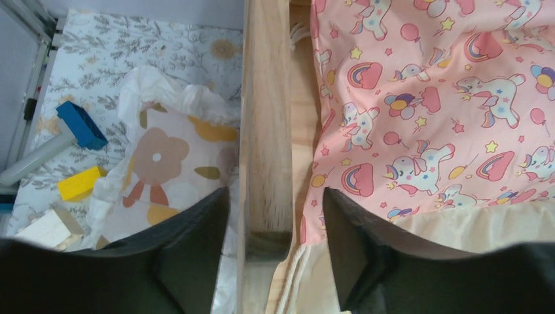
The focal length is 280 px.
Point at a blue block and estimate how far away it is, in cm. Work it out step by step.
Location: (72, 114)
Endpoints: (63, 103), (98, 149)
Span in the image = √((98 − 63)² + (149 − 103)²) = 58 px
Physical span ≈ 7.0 cm
Depth = focal length × physical span / span in the image = 280 × 7.0 / 58 = 33.8 cm
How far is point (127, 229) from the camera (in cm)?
29.0
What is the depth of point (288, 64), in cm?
11.2
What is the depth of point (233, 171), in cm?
35.9
